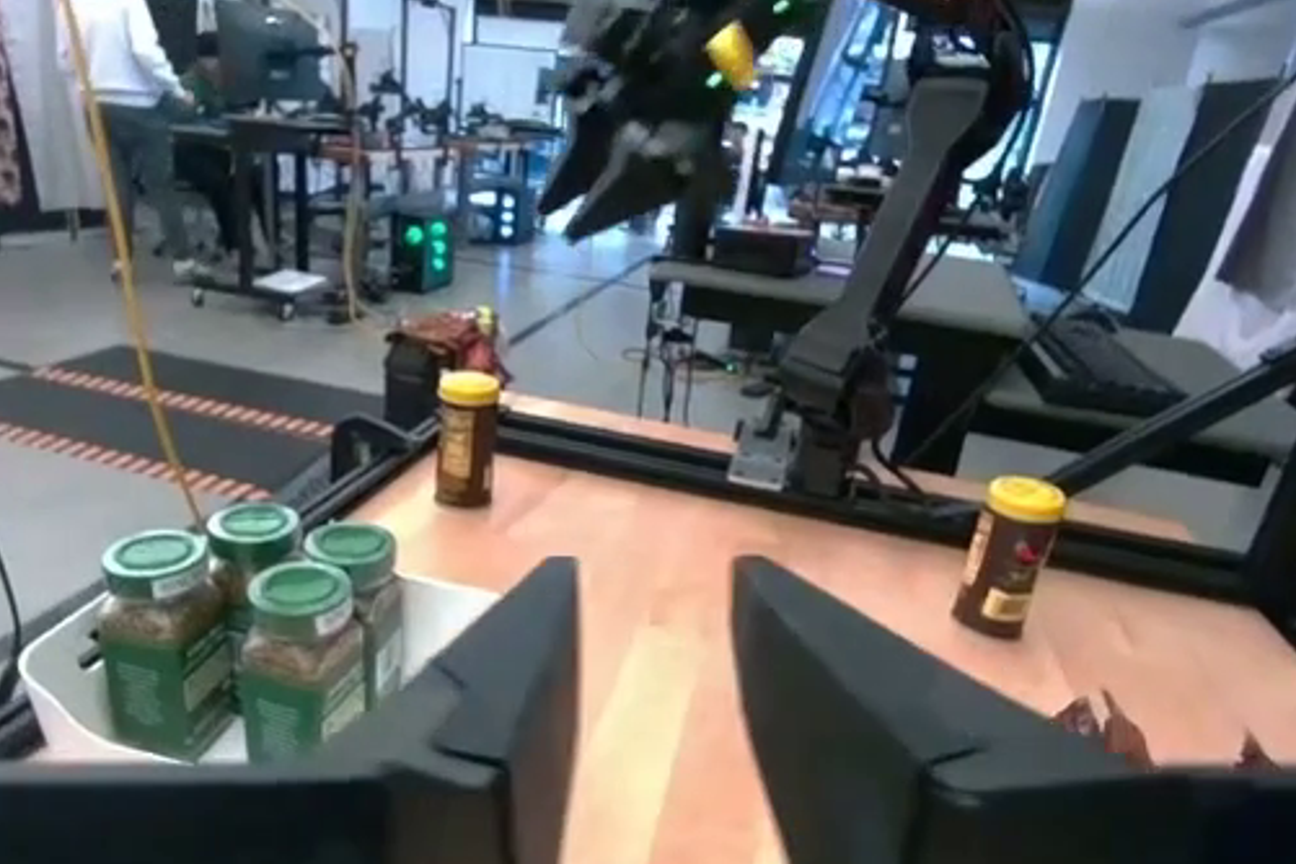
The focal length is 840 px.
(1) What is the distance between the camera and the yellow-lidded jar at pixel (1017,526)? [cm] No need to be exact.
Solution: Looks like 56 cm.
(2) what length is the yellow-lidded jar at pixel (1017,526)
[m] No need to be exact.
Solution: Roughly 0.11 m.
